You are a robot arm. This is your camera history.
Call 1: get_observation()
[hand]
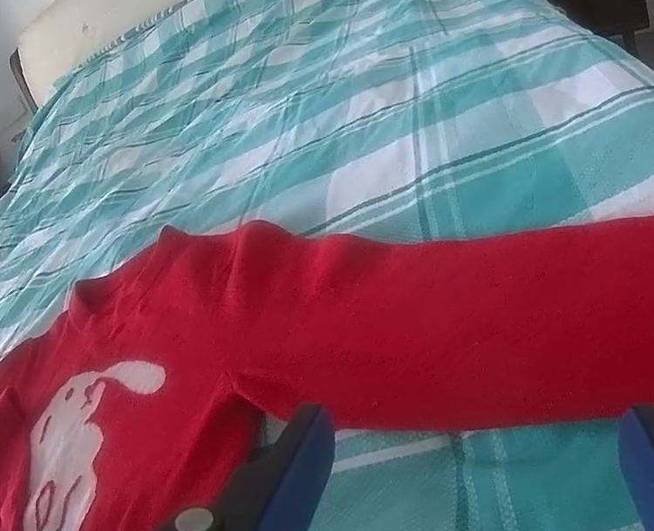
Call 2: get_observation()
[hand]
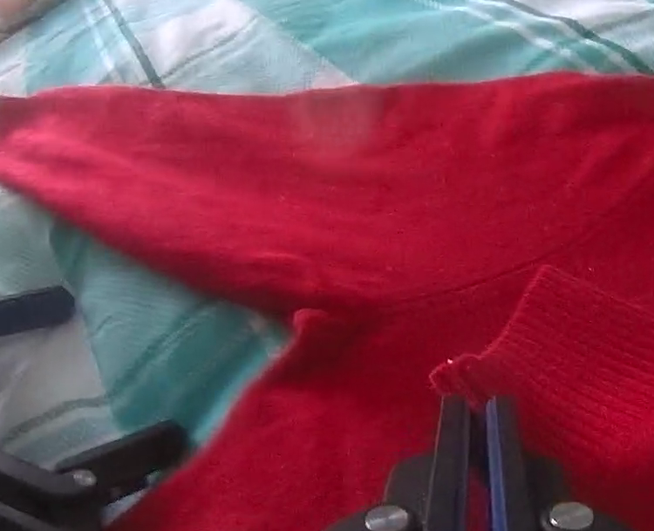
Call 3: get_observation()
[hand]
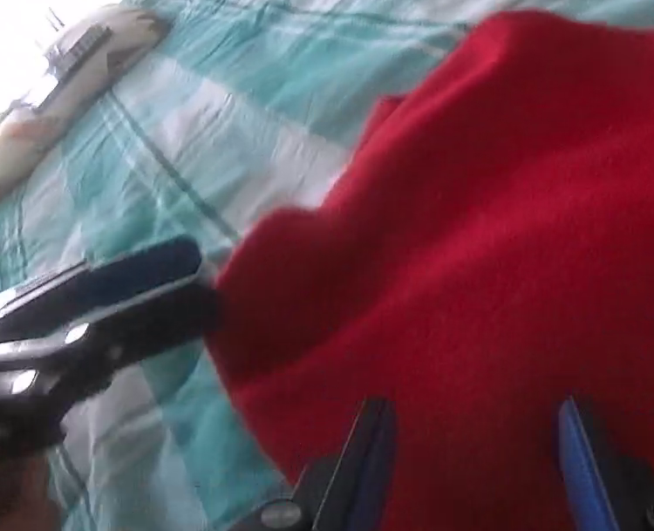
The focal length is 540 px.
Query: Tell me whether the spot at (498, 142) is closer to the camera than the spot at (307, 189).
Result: yes
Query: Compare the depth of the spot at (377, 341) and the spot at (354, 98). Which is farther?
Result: the spot at (354, 98)
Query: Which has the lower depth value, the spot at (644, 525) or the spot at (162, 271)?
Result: the spot at (644, 525)
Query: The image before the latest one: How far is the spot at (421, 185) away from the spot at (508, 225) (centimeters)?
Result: 3.7 centimeters
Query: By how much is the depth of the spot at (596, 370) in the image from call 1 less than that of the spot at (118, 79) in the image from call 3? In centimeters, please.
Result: 45.8 centimeters
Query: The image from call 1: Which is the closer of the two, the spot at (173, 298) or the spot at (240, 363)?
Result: the spot at (240, 363)
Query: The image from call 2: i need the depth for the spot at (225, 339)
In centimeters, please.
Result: 18.5 centimeters
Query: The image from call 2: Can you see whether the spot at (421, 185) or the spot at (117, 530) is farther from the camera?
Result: the spot at (421, 185)
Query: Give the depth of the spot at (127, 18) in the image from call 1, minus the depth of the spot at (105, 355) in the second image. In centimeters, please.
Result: 137.3 centimeters
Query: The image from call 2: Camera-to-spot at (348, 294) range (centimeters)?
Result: 16.4 centimeters
